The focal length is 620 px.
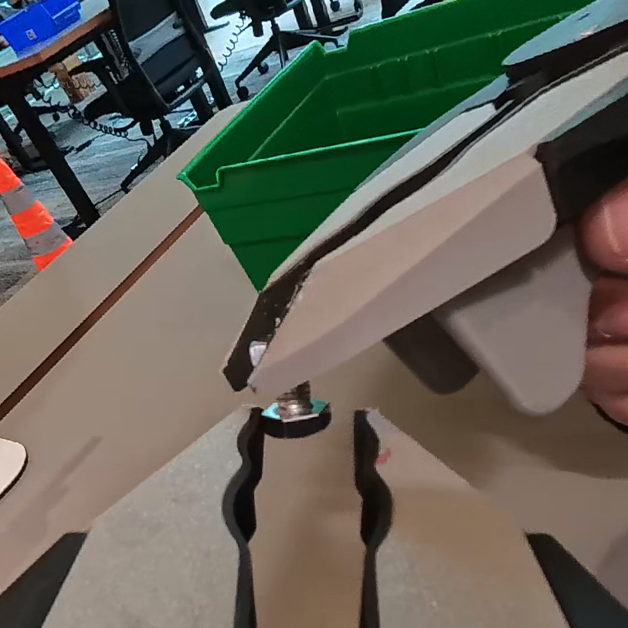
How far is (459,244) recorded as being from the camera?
11.9cm

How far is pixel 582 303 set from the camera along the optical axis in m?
0.144

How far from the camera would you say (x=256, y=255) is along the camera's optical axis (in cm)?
44.0

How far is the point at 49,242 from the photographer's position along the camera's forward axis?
1.930 metres

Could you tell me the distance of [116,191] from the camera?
3.729 metres

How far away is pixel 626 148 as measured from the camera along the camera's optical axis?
12.4 centimetres

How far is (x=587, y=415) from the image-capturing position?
281 millimetres

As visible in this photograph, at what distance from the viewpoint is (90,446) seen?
0.398 metres

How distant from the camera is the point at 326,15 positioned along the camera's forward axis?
4.649 m

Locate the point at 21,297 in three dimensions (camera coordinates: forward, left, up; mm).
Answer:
(665, 302, 10)
